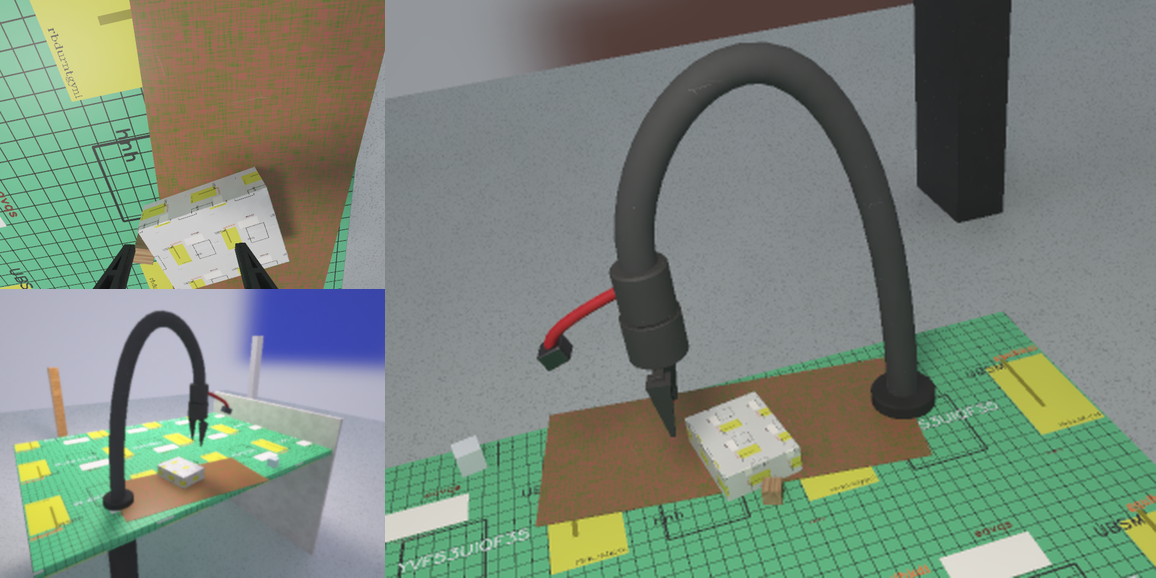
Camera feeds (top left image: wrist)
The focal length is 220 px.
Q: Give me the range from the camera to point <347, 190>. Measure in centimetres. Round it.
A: 26cm
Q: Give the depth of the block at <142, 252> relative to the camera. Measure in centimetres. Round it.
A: 26cm
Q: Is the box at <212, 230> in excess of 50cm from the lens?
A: nope
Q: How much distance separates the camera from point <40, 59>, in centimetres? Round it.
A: 19cm
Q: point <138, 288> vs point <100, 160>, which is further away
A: point <138, 288>
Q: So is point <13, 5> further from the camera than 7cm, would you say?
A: yep
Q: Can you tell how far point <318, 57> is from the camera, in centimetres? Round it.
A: 20cm
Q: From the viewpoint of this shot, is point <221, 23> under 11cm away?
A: nope
